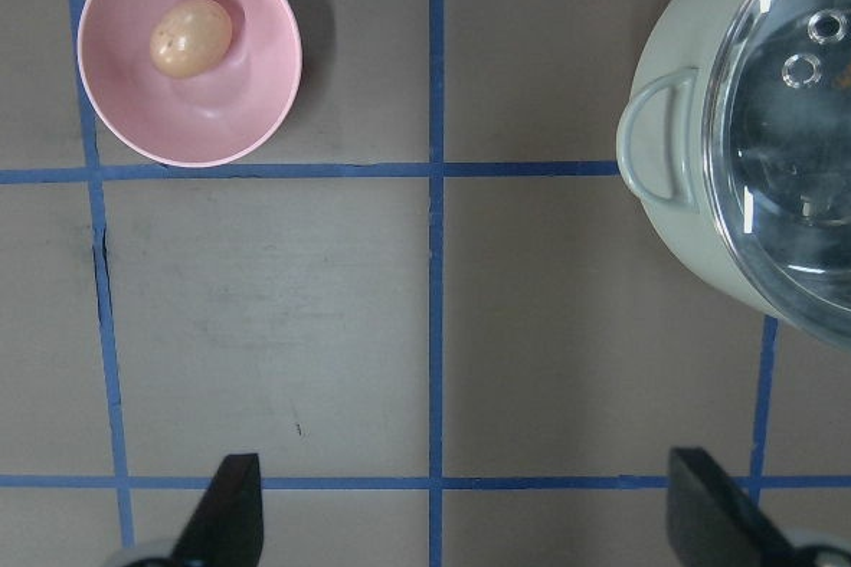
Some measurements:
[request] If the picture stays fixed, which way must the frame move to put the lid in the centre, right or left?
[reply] right
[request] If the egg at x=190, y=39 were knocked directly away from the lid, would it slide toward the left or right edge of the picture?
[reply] left
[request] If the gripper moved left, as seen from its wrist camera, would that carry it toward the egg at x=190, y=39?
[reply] yes
